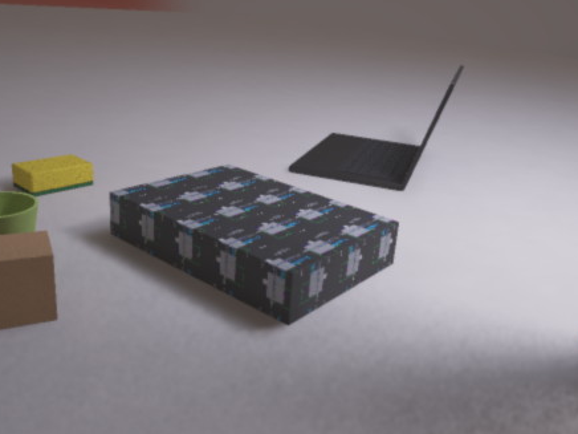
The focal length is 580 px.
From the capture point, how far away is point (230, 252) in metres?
0.591

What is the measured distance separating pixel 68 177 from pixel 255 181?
0.926 feet

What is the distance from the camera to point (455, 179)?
105.7 centimetres

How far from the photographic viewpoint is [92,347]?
512 mm

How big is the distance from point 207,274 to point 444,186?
0.546 metres

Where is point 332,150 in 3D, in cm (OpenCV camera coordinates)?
(8.6, -13.2, 114.0)

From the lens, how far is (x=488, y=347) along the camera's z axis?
1.800 ft

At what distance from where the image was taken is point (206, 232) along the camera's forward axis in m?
0.613

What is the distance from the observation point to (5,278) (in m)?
0.512

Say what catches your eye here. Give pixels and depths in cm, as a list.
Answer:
- laptop (367, 157): 111.0 cm
- sponge (52, 174): 83.6 cm
- box (255, 238): 60.9 cm

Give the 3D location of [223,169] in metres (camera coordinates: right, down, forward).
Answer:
(-0.093, -0.068, 0.825)

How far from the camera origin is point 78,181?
0.870 m

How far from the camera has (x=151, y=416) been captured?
43.8cm
